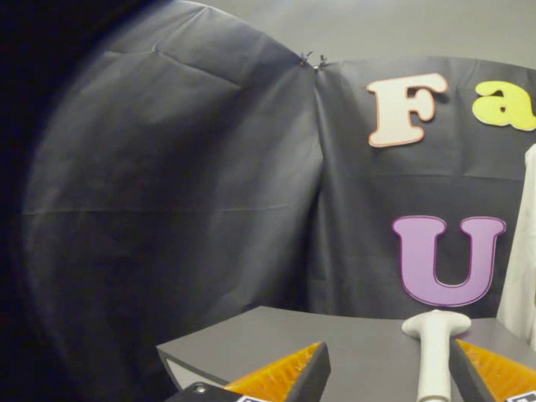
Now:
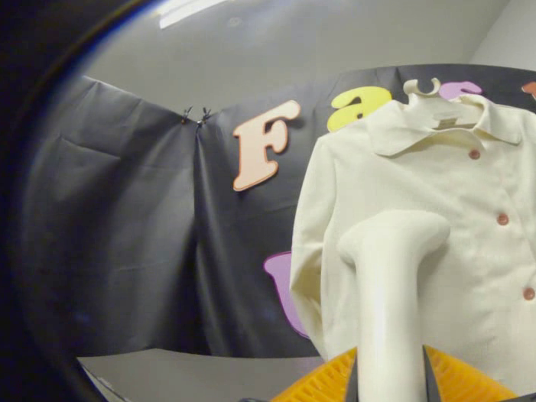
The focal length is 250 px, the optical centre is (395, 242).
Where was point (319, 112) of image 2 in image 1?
[462, 93]
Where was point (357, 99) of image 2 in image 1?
[499, 92]
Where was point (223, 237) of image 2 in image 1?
[350, 190]
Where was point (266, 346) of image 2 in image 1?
[368, 304]
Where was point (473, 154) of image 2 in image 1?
out of view
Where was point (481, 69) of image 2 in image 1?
out of view
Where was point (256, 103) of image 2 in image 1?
[388, 64]
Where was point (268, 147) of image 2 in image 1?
[413, 112]
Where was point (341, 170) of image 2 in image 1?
out of view
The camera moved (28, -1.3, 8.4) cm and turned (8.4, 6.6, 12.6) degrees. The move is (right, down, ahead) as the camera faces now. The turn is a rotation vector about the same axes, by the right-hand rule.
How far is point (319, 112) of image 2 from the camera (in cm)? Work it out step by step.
In image 1: (462, 93)
Lens distortion: too large to triangulate
Estimated depth ≈ 70.4 cm
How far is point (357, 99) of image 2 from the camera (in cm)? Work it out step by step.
In image 1: (499, 92)
Lens distortion: too large to triangulate
Estimated depth ≈ 72.2 cm
